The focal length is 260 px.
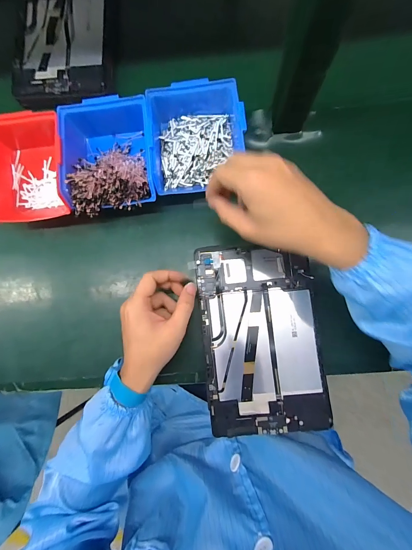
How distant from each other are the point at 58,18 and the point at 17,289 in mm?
441

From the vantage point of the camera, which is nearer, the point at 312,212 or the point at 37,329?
the point at 312,212

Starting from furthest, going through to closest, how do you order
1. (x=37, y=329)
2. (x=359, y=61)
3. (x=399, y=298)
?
(x=359, y=61) → (x=37, y=329) → (x=399, y=298)

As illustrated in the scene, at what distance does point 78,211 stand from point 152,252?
112 mm

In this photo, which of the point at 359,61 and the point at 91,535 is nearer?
the point at 91,535

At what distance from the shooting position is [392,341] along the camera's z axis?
26.1 centimetres

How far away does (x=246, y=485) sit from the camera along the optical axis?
0.955 feet

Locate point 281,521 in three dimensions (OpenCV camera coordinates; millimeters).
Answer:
(71, 232, 248)

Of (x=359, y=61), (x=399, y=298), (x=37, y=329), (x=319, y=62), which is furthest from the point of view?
(x=359, y=61)

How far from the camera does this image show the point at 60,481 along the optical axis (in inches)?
11.96

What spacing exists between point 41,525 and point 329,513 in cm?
30.0

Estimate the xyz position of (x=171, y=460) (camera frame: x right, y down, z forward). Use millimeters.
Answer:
(-49, 264, 374)

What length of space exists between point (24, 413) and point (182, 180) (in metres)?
0.57

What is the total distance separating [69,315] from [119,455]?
0.654ft

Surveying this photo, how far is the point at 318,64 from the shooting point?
283 millimetres

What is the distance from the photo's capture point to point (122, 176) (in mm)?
360

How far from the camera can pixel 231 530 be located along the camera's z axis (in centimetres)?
24.3

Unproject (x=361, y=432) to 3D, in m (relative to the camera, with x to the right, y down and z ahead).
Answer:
(0.534, 0.541, 0.900)

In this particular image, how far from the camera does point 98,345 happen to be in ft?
1.26

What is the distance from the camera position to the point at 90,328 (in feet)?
1.26

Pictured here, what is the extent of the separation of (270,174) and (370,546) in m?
0.32

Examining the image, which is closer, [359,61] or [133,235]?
[133,235]

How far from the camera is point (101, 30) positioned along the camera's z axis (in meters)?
0.42
